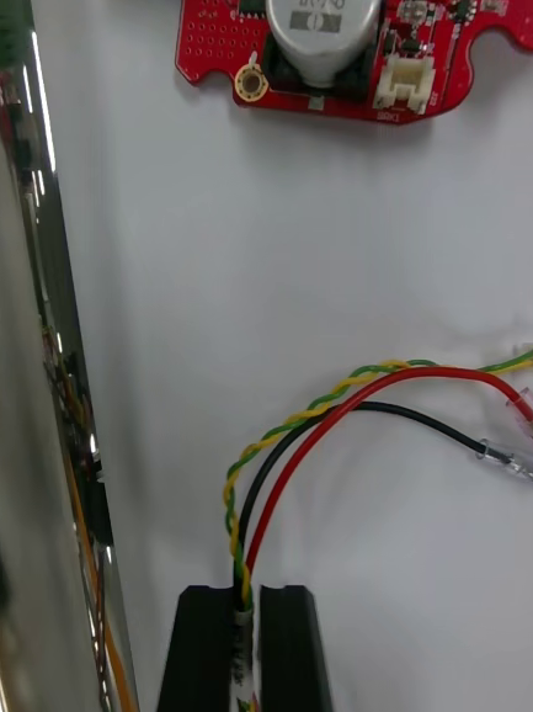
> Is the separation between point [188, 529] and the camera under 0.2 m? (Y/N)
Y
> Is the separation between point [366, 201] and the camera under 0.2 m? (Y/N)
Y
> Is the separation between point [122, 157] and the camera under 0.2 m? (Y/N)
Y
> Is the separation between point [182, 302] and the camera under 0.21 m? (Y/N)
Y
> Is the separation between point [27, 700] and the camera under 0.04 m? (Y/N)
N
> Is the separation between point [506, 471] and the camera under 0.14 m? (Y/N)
Y
